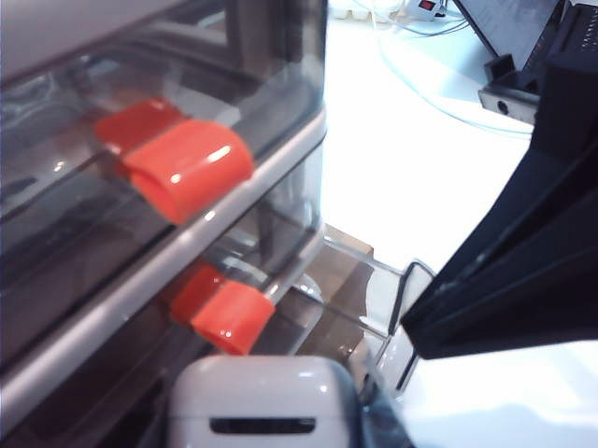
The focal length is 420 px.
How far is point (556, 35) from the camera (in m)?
0.548
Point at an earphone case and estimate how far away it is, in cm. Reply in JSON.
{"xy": [262, 406], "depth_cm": 8.7}
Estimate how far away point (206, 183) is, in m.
0.074
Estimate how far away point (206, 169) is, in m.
0.073
